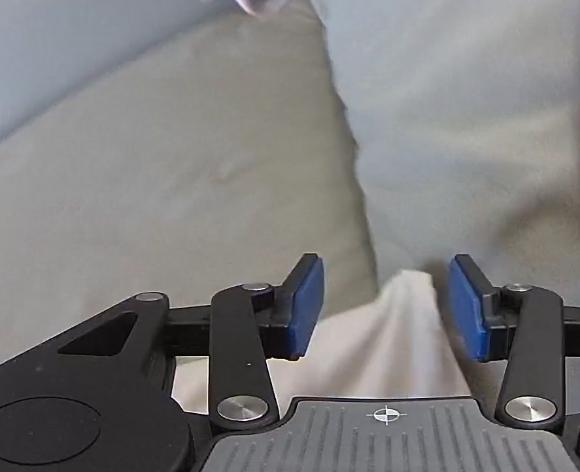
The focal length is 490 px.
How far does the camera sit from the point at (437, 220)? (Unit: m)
0.200 m
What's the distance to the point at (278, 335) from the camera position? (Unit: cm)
9.7 cm
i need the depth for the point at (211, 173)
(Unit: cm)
30.2 cm
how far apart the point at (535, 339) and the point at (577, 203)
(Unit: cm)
9.8 cm
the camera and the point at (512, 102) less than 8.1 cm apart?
nope
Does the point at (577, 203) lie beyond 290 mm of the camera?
nope
